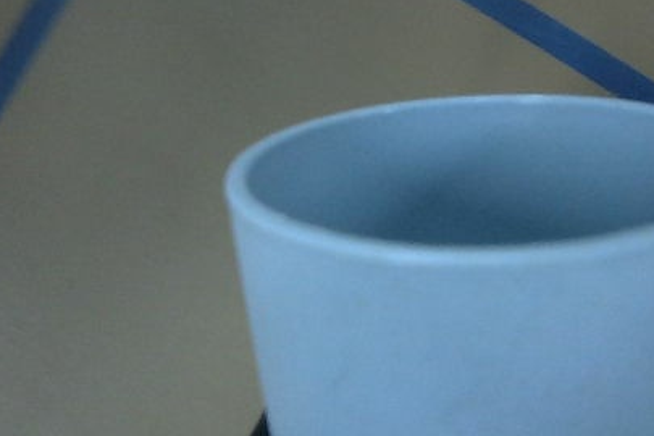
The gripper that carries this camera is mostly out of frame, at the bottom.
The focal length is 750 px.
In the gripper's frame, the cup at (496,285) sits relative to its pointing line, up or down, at 4.3 cm up.
